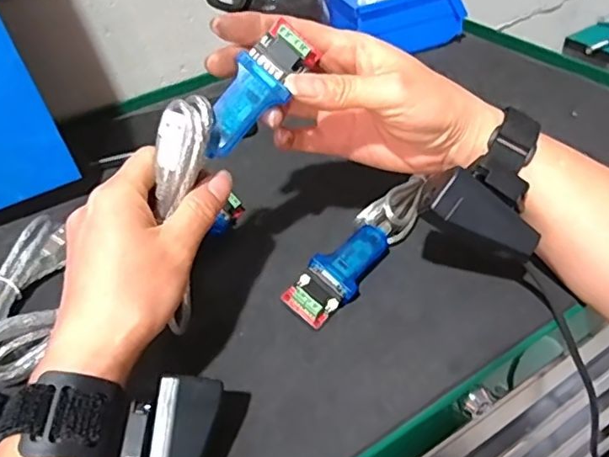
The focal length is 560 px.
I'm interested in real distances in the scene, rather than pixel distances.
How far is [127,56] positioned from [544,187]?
456 mm

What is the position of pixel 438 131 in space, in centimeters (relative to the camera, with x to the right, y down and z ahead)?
(7.9, -5.6, 32.7)

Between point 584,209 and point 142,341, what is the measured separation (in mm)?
256

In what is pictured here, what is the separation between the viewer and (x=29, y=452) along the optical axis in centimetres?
22.2

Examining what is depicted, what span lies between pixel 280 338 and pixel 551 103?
0.378 metres

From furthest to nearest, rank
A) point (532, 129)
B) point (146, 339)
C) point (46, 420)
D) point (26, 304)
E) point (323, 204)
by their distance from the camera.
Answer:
point (323, 204)
point (26, 304)
point (532, 129)
point (146, 339)
point (46, 420)

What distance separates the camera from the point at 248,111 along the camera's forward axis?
32.3 centimetres

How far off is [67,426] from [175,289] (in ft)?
0.266

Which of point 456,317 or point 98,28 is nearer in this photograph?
point 456,317

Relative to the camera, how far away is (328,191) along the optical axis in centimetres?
47.1

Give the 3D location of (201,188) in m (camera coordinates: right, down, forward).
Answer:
(-0.056, -0.021, 0.314)

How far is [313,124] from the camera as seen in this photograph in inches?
14.38

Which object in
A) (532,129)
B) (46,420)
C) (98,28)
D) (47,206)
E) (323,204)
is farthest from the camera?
(98,28)

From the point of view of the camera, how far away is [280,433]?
0.301 metres

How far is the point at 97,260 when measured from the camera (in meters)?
0.268

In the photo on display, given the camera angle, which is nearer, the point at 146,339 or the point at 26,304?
the point at 146,339

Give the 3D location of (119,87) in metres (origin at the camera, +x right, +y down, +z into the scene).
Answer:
(-0.195, -0.149, 0.615)

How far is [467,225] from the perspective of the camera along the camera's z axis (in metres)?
0.313

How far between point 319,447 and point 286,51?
21.7cm

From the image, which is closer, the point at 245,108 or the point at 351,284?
the point at 245,108

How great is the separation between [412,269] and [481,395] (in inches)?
3.86

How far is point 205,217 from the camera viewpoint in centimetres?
30.7

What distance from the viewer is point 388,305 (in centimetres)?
36.0
